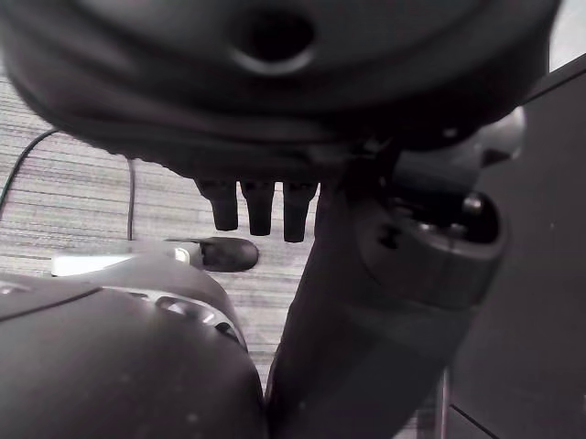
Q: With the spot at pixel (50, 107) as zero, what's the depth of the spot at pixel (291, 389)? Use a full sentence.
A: The distance from the camera to the spot at pixel (291, 389) exceeds that to the spot at pixel (50, 107) by 0.023 m.
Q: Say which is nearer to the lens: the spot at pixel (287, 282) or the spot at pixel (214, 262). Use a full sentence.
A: Between the spot at pixel (214, 262) and the spot at pixel (287, 282), the nearer to the camera turns out to be the spot at pixel (214, 262).
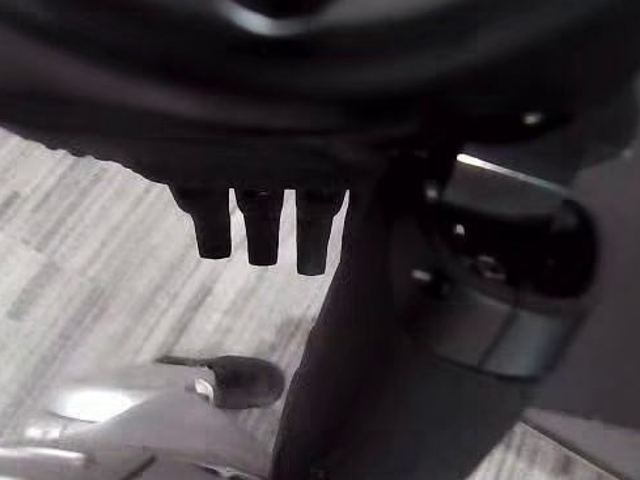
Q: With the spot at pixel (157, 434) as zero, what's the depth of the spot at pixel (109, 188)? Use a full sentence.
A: The distance from the camera to the spot at pixel (109, 188) exceeds that to the spot at pixel (157, 434) by 0.478 m.
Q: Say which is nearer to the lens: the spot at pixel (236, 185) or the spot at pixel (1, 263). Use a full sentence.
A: Between the spot at pixel (1, 263) and the spot at pixel (236, 185), the nearer to the camera turns out to be the spot at pixel (236, 185).
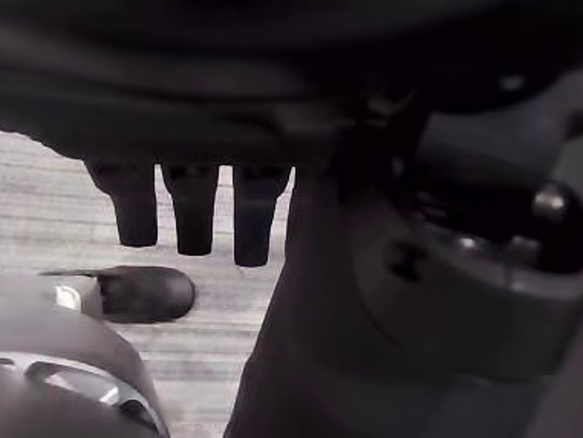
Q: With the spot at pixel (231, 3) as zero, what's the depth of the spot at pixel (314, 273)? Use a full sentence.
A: The distance from the camera to the spot at pixel (314, 273) exceeds that to the spot at pixel (231, 3) by 0.021 m.
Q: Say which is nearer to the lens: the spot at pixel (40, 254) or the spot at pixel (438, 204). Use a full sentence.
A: Between the spot at pixel (438, 204) and the spot at pixel (40, 254), the nearer to the camera turns out to be the spot at pixel (438, 204).
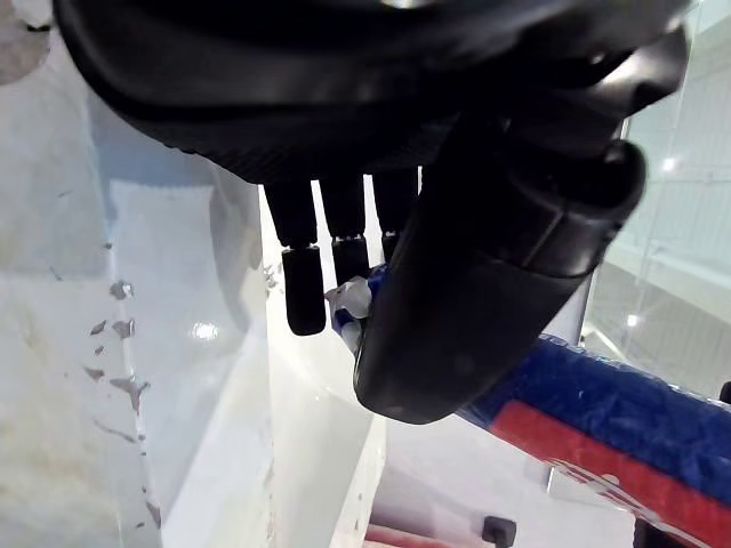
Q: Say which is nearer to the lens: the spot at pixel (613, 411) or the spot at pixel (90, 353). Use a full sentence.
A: Between the spot at pixel (90, 353) and the spot at pixel (613, 411), the nearer to the camera turns out to be the spot at pixel (613, 411).
